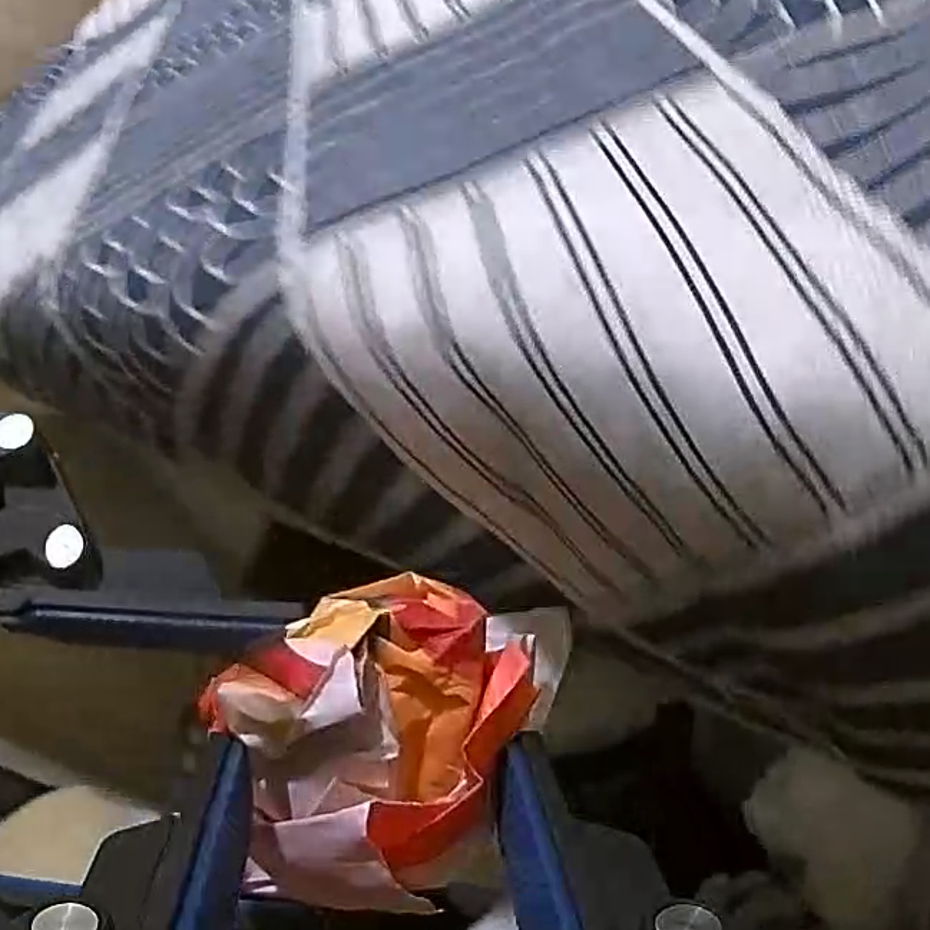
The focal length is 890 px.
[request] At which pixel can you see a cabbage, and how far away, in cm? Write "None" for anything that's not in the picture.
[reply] None
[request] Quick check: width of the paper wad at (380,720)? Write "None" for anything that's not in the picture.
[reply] 4.2 cm
